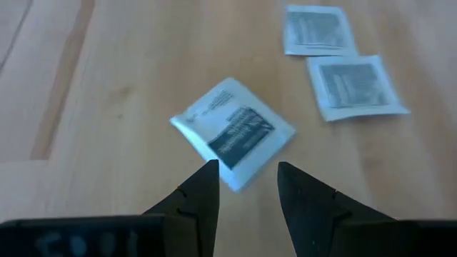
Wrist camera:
What's the offset between my fingertips and the white packet at column 237, row 133, per axis of my own frame, in centimetres? Answer: Left: 0.6 cm, then up: 0.7 cm, then forward: 3.3 cm
